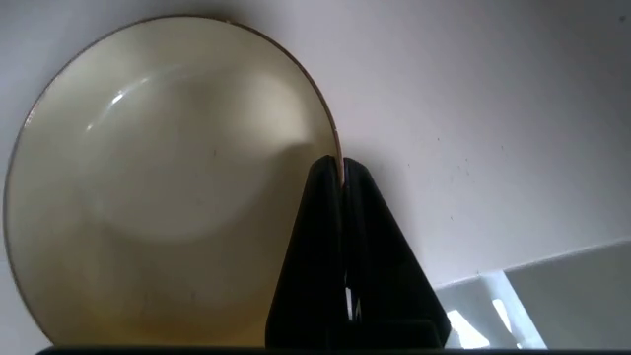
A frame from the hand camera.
the spot at (x=410, y=214) z distance from camera:
28.9cm
the spot at (x=410, y=214) / the spot at (x=540, y=237) distance:
10.3cm
measured depth of the spot at (x=540, y=237):
26.0cm
the spot at (x=449, y=257) range from camera:
28.0cm
